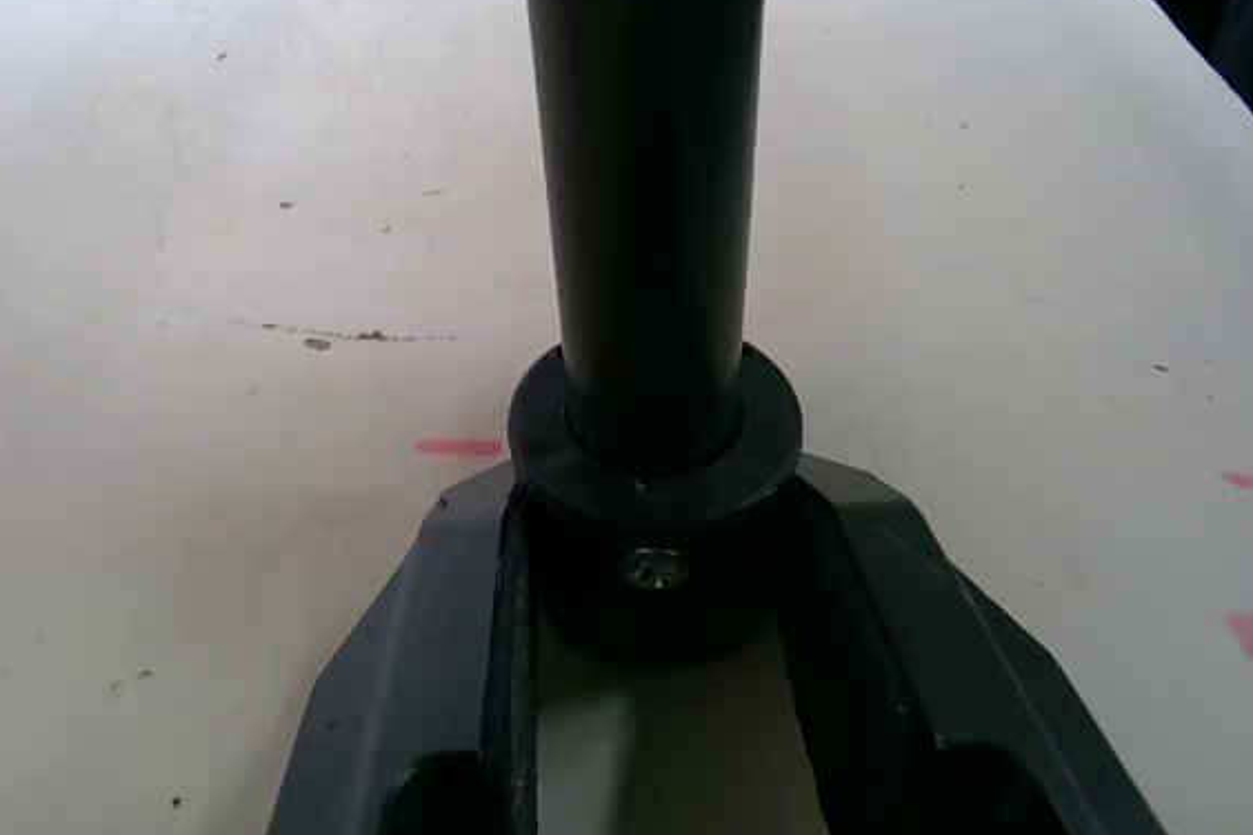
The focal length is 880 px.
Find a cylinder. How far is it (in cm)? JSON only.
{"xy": [620, 178], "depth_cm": 6.3}
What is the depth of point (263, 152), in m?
0.173
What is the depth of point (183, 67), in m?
0.200
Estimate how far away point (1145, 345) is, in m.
0.131
